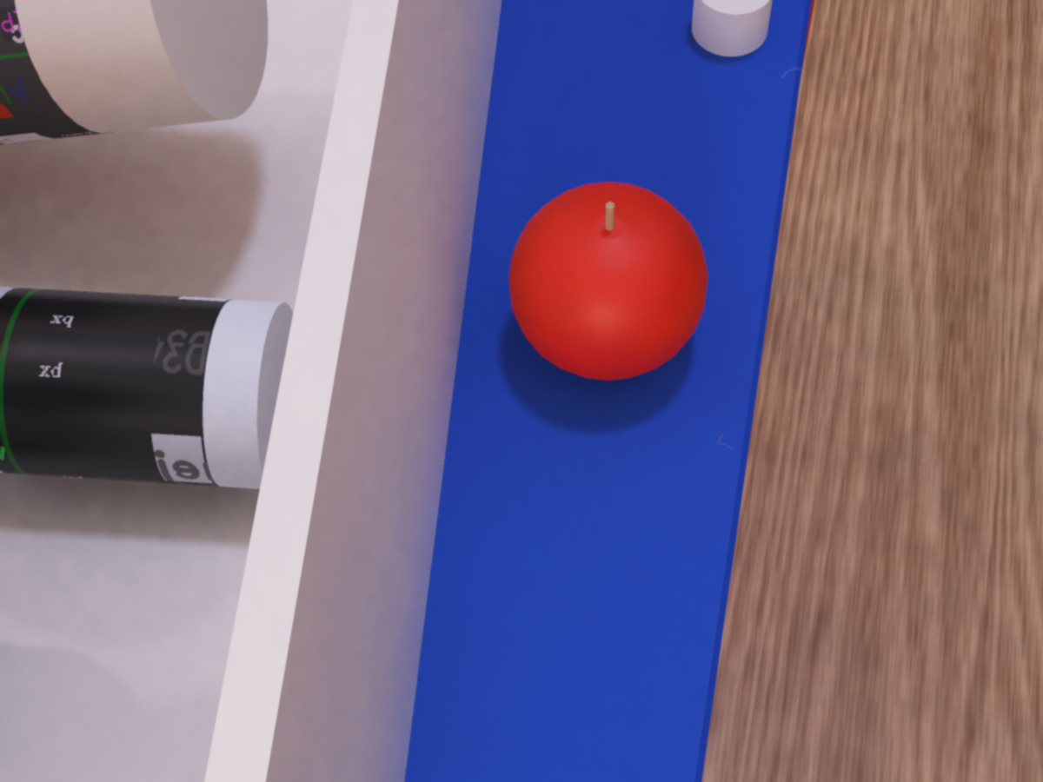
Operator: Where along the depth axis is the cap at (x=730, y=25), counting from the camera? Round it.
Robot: 21 inches.
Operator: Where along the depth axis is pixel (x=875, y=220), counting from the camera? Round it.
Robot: 51 inches.
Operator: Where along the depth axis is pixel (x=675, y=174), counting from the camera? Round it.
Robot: 21 inches.
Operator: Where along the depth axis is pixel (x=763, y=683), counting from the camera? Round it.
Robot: 43 inches.
